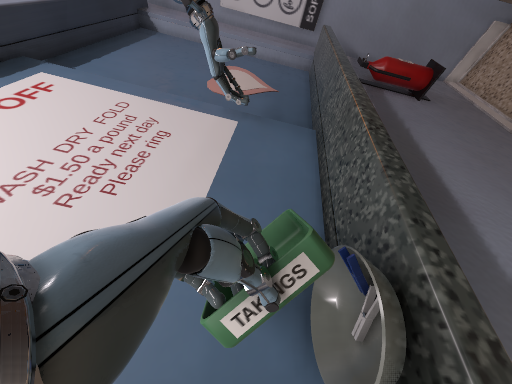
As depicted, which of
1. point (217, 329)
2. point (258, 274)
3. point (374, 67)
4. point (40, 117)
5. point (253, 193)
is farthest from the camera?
point (374, 67)

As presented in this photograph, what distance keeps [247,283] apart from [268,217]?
262mm

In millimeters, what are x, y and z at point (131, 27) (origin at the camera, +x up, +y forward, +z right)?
(899, 1061, -681)

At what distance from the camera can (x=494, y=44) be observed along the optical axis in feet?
3.82

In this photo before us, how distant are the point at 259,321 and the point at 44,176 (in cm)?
47.6

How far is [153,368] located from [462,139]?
1164mm

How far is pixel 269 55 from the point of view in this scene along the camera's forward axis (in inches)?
44.49

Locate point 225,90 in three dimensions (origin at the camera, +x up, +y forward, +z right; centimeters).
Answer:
(30.0, 57.4, -9.0)

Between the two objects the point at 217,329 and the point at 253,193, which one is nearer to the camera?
the point at 217,329

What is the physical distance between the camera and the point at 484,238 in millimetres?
436

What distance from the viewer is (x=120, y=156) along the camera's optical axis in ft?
1.44

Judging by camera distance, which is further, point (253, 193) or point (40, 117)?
point (40, 117)

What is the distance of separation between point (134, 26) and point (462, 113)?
180.0cm

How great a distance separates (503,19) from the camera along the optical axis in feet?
3.61

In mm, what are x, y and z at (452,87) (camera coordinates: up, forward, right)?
(682, 1267, 1282)

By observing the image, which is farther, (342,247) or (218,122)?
(218,122)

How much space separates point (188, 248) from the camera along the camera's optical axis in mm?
97

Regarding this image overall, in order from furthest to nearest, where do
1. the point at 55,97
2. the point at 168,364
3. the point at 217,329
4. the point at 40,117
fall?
the point at 55,97 → the point at 40,117 → the point at 168,364 → the point at 217,329

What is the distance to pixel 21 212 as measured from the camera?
0.32 metres

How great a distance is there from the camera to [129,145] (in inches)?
18.29

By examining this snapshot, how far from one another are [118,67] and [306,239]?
994 mm

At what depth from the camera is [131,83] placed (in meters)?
0.71

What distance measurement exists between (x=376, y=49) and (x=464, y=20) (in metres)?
0.45
